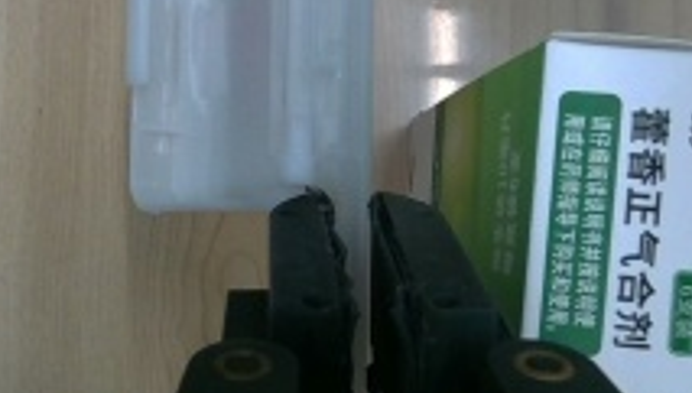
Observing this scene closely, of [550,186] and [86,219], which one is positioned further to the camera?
[86,219]

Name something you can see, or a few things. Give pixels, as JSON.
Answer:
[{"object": "white latch", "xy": [209, 27]}]

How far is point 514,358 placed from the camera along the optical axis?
0.074 m

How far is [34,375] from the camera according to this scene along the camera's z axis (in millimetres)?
182

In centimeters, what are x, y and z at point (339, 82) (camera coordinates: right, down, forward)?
(-0.1, -1.5, 9.2)

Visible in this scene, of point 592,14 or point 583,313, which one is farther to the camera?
point 592,14

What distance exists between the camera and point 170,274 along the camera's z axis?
7.33 inches

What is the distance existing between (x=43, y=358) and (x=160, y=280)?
3.8 cm

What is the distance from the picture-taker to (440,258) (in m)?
0.088

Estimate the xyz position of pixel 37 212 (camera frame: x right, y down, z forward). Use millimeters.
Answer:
(-83, 4, 183)

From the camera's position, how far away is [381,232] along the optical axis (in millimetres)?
96

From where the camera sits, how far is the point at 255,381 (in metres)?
0.069

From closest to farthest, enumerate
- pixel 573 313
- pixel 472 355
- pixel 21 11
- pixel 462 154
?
pixel 472 355, pixel 573 313, pixel 462 154, pixel 21 11

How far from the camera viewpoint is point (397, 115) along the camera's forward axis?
19.2 centimetres

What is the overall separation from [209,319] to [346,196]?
105 millimetres

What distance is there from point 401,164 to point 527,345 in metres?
0.119

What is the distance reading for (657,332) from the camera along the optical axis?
0.102 meters
